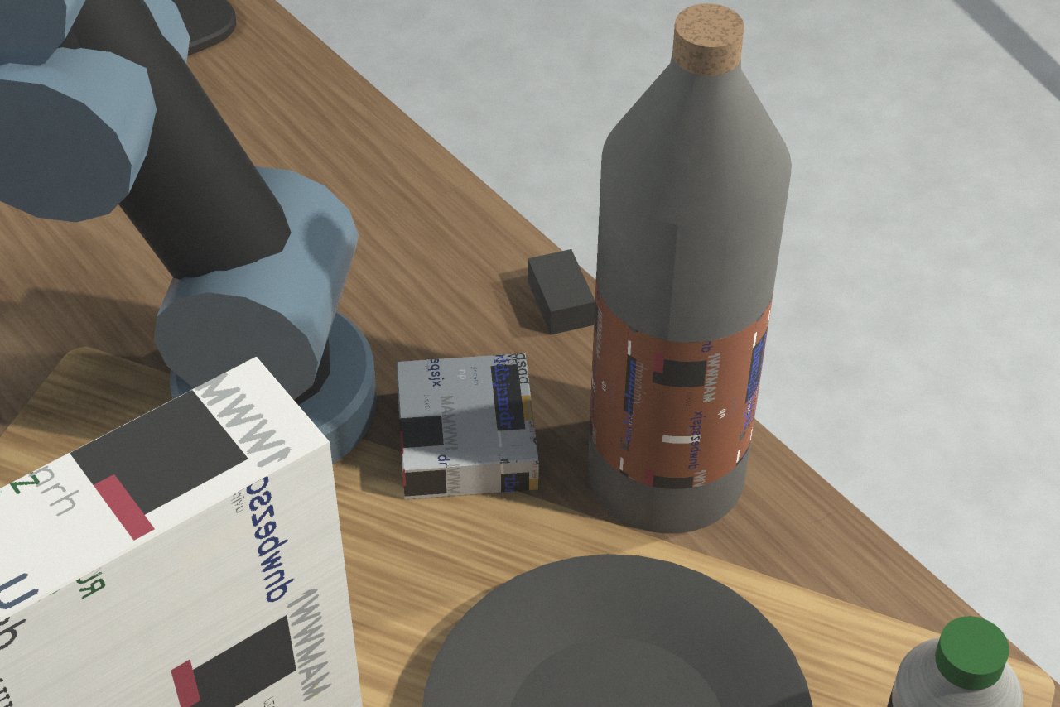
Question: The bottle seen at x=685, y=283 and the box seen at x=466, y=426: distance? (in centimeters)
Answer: 20.5

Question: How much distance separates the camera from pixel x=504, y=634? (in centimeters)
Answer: 92.9

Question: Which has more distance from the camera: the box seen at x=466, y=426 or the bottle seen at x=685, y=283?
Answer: box

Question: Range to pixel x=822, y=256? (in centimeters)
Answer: 224.9

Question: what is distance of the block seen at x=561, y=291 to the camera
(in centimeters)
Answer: 108.1

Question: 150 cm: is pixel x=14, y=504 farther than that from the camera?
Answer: No.

